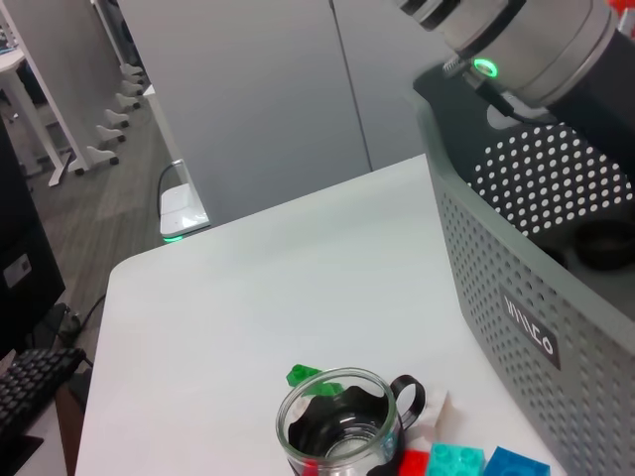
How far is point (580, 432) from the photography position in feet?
0.963

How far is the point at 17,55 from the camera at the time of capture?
3164mm

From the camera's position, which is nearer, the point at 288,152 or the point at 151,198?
the point at 288,152

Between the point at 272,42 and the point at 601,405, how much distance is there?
698 mm

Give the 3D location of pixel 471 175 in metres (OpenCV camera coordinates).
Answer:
(0.111, -0.049, 0.452)

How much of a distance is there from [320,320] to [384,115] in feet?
1.509

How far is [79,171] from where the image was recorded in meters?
3.272

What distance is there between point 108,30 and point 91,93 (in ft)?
3.657

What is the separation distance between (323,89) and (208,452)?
58.2cm

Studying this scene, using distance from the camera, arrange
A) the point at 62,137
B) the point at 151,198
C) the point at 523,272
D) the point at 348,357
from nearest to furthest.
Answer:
the point at 523,272 < the point at 348,357 < the point at 151,198 < the point at 62,137

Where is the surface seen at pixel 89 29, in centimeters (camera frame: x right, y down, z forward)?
(-159.2, -144.0, 413.0)

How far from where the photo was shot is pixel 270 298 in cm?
57.1

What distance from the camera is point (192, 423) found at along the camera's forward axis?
1.508 feet

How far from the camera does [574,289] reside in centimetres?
24.2

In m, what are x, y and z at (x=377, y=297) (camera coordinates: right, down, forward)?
(0.047, 0.050, 0.529)

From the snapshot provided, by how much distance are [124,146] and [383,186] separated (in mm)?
3039

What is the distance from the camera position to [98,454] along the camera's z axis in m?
0.460

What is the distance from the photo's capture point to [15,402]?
2.783 ft

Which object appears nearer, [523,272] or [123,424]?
[523,272]

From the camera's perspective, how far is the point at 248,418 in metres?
0.448

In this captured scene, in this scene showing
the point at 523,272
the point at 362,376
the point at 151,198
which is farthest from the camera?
the point at 151,198

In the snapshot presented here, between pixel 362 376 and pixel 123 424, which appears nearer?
pixel 362 376

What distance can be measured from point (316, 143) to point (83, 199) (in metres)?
2.310
